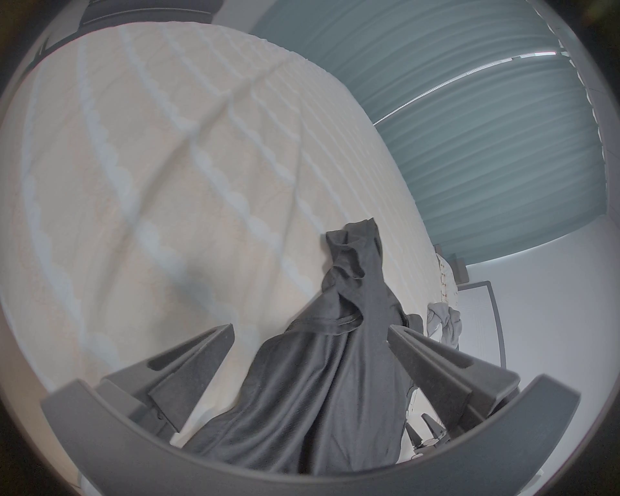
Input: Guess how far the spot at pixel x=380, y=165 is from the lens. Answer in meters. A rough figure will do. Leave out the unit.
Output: 0.58
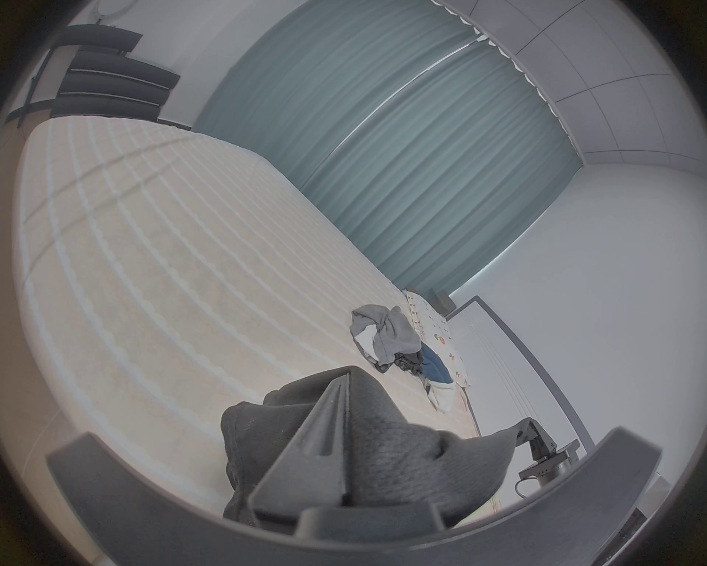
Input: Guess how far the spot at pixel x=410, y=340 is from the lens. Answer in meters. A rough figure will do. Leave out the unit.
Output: 0.58
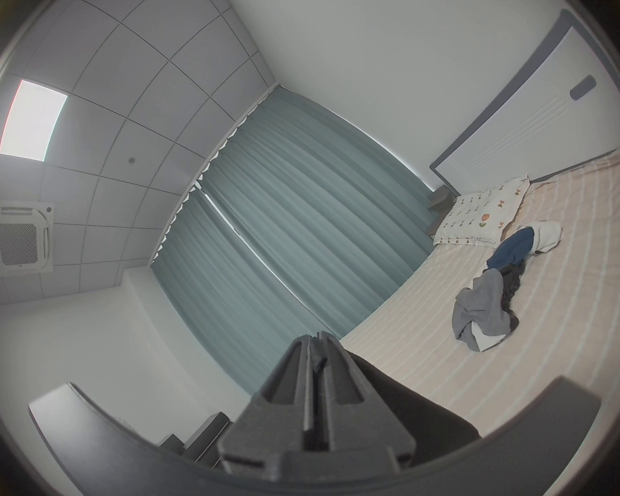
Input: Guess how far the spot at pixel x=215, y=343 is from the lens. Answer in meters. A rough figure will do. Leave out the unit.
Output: 2.04
